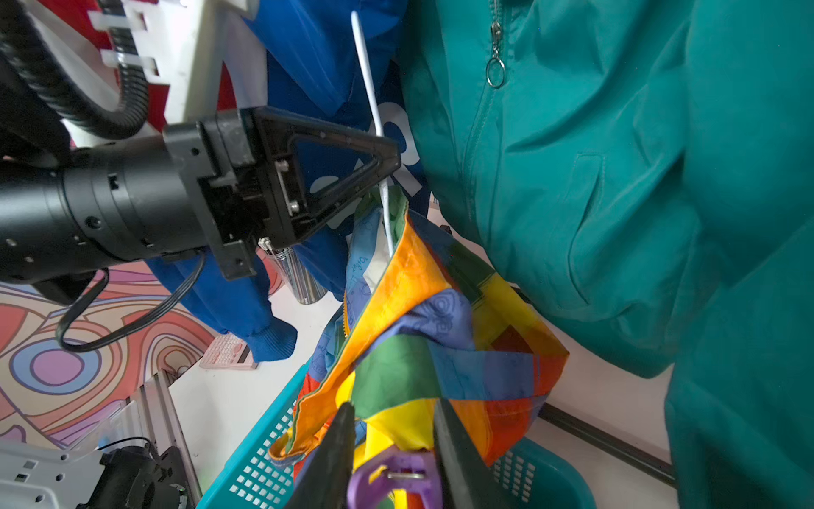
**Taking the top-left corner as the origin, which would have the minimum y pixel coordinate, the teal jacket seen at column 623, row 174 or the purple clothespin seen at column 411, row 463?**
the teal jacket

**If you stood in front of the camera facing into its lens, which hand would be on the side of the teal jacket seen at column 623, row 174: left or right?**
left

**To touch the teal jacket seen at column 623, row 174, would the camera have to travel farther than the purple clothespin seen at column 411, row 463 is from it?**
yes

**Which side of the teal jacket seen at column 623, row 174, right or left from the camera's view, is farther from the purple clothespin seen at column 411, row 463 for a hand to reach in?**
right

